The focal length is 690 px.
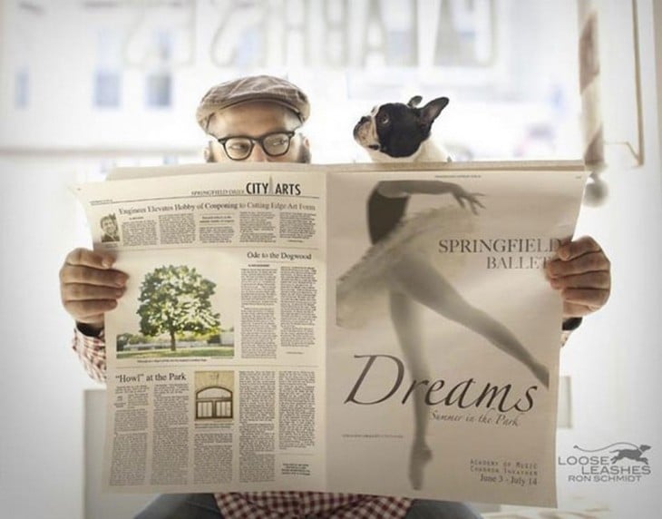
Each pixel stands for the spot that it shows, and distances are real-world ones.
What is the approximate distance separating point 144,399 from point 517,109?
2.47ft

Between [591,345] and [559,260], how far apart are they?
46cm

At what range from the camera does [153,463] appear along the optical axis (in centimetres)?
80

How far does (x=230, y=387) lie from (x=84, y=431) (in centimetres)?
48

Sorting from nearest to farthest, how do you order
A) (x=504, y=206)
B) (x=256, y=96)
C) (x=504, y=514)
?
1. (x=504, y=206)
2. (x=256, y=96)
3. (x=504, y=514)

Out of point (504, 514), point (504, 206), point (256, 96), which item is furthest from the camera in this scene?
point (504, 514)

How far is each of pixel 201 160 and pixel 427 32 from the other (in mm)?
435

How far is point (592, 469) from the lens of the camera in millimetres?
1140

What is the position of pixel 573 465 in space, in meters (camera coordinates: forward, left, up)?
(1.14, -0.40, -0.34)

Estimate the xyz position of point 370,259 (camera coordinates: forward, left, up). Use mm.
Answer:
(777, -44, 1)

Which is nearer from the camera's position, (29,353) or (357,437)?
(357,437)

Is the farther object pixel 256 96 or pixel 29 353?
pixel 29 353

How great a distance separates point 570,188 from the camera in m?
0.75

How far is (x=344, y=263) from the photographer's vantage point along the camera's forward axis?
0.78 meters

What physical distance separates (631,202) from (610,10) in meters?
0.32

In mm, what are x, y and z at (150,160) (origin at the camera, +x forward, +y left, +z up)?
(1149, 301, 165)

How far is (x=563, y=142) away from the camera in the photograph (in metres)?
1.13

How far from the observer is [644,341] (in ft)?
3.76

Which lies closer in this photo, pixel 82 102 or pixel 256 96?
pixel 256 96

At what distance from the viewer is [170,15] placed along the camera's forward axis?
1165mm

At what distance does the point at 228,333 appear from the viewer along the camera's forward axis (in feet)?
2.59

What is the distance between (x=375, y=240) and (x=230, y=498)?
0.36m

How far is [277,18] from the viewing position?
1160 mm
